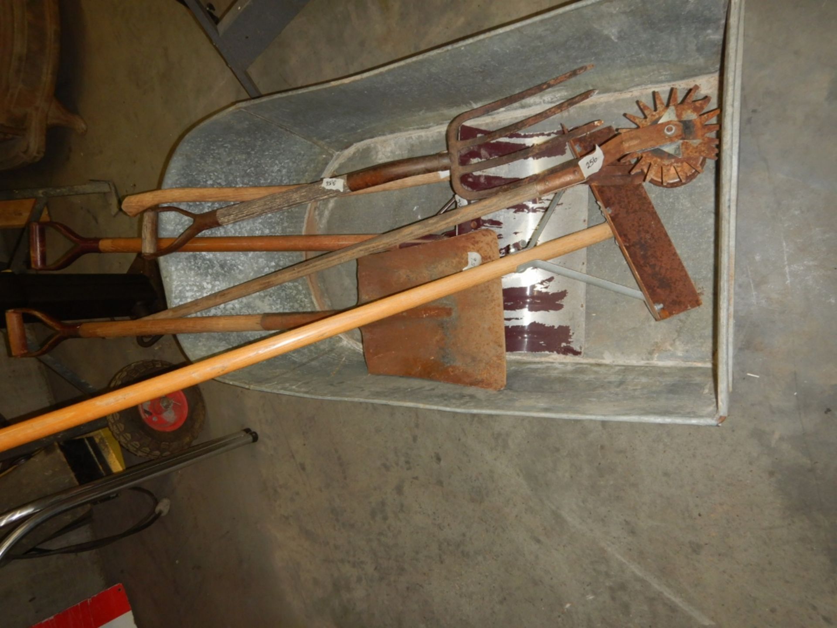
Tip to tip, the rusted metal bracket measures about 0.40 metres.
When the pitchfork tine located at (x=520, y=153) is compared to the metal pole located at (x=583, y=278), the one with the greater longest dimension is the pitchfork tine.
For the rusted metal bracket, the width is 0.10 metres.
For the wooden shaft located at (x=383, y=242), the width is 0.03 metres.
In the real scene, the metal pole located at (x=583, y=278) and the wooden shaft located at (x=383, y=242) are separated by 0.42 metres, point to point.
